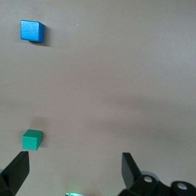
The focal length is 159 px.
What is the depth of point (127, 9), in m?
0.438
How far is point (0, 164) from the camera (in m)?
0.598
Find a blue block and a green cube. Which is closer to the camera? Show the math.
Blue block: pixel (32, 31), depth ≈ 41.7 cm
Green cube: pixel (32, 140), depth ≈ 50.8 cm
Compare the depths: 41.7 < 50.8
Closer: blue block
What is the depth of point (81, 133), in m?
0.550
